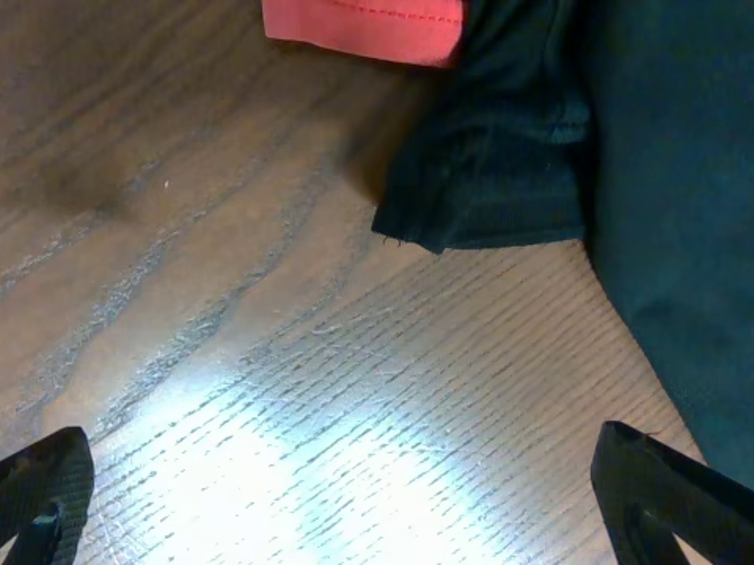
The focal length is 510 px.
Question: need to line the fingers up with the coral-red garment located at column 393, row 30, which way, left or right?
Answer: My answer: right.

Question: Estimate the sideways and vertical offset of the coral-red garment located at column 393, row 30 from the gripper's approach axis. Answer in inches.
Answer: Shift 0.6 in to the right and 3.0 in up.

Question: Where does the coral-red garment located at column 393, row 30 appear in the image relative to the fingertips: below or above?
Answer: The coral-red garment located at column 393, row 30 appears above the fingertips in the image.

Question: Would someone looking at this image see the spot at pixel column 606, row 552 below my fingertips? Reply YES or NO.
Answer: YES.

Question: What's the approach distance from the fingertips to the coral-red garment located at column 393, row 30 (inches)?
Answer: 3.3 in in the pointing direction.

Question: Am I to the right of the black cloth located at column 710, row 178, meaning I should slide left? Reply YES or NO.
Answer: NO

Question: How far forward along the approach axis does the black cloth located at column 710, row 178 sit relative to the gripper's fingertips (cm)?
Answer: I'd say 8.6 cm.

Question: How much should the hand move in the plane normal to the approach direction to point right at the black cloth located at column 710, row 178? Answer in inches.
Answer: To line the gripper up with the black cloth located at column 710, row 178 in its own frame, it should move 4.6 in to the right and 1.4 in up.

